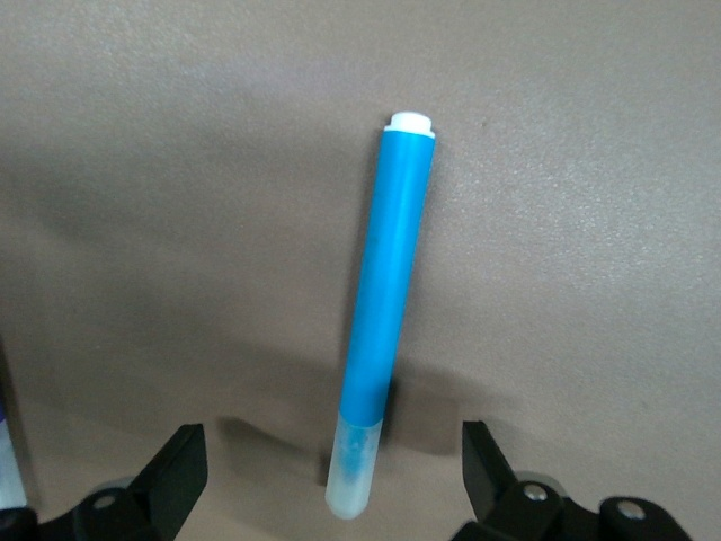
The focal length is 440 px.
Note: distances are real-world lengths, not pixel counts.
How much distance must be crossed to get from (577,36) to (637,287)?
79mm

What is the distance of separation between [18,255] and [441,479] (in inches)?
6.48

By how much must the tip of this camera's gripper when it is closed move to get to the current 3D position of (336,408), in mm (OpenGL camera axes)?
(1, 12, 12)

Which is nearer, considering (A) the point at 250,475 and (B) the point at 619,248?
(B) the point at 619,248

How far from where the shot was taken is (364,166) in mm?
135

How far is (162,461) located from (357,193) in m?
0.10

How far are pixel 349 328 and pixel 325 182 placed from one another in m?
0.05

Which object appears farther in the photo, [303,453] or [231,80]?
[303,453]

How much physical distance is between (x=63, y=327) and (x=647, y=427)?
0.20m

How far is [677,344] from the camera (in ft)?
0.47

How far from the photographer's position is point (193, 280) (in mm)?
144

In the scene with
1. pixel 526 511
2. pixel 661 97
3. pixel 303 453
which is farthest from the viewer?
pixel 303 453

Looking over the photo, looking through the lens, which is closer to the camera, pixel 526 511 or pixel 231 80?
pixel 526 511

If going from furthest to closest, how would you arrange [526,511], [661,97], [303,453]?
[303,453] > [661,97] > [526,511]

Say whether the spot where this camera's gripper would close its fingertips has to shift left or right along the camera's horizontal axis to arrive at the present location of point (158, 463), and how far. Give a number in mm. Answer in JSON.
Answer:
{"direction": "left", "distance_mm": 47}

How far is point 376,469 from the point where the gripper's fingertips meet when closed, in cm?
2.1

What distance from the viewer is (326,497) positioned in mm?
154

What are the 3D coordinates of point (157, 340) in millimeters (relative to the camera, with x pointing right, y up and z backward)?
(-71, -24, -149)

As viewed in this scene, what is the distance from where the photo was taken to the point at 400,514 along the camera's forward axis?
160mm

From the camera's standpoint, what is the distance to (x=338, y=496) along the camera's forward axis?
0.15 m

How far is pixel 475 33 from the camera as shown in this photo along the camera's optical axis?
126mm

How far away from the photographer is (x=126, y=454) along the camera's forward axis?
158 millimetres

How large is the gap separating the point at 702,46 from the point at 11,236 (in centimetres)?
22.1

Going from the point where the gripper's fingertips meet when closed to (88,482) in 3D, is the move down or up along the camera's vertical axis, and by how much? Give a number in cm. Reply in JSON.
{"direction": "down", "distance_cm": 1.9}

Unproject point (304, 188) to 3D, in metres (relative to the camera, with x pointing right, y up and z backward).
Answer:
(-0.018, 0.026, -0.137)

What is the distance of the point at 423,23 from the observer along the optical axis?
0.414 feet

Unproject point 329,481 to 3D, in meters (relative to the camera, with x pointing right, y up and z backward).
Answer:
(-0.012, -0.073, -0.150)
